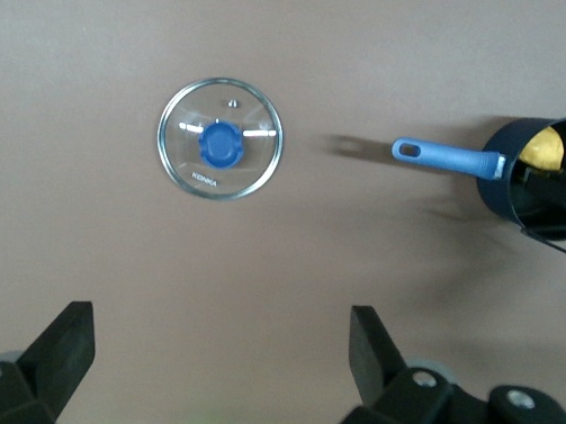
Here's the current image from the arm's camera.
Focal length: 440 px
[request] Is my end effector aligned on the blue knob inside 3 centimeters? Yes or no?
[reply] No
[request] how much further forward from the jaw tips to the blue knob
[reply] Approx. 39 centimeters.
